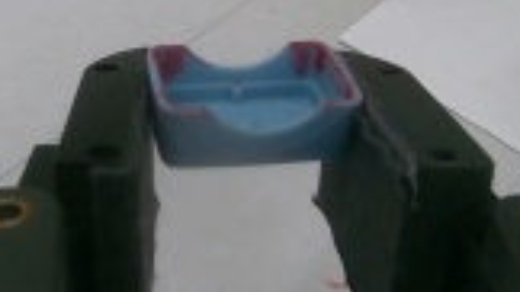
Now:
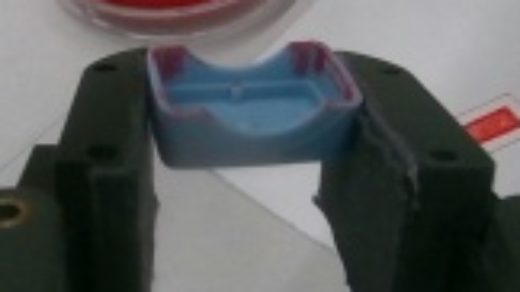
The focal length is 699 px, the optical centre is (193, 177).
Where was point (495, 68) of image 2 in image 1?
out of view
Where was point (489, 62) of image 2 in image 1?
out of view
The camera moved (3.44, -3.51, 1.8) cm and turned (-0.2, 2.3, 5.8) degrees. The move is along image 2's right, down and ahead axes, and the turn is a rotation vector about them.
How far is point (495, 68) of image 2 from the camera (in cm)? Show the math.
Same point in image 1: out of view, so can't triangulate
Depth: about 18.5 cm
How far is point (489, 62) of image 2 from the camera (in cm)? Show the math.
Same point in image 1: out of view, so can't triangulate
Depth: about 18.6 cm
